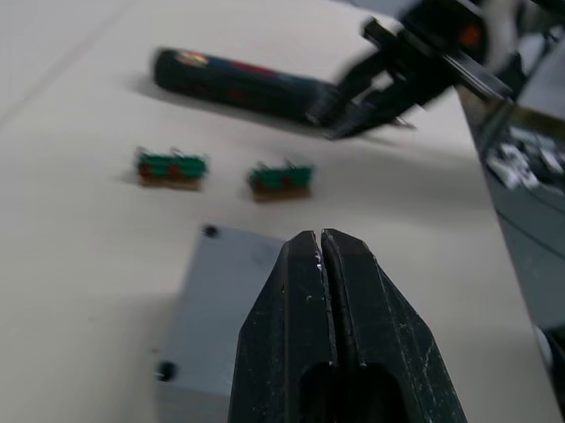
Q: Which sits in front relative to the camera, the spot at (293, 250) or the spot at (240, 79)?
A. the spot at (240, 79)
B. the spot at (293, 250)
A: B
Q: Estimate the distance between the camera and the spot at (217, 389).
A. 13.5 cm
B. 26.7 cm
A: A
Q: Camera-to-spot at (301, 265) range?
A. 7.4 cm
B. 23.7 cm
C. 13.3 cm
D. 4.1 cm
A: A
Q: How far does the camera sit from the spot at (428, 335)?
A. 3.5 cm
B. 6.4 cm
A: B
